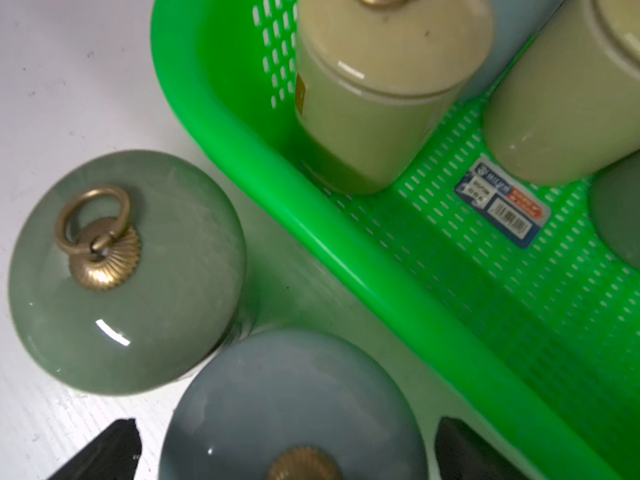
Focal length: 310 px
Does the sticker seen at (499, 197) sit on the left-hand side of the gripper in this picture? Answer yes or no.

No

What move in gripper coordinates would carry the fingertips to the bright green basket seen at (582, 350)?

Go 17.1 cm to the right, 3.9 cm down and 7.8 cm forward.

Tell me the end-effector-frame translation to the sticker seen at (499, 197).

Measured from the fingertips in the gripper's frame, the sticker seen at (499, 197) lies 13.7 cm to the right, 2.9 cm up and 13.5 cm forward.

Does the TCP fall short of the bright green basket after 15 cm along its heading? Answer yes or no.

No

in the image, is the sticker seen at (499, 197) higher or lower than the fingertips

The sticker seen at (499, 197) is higher in the image.

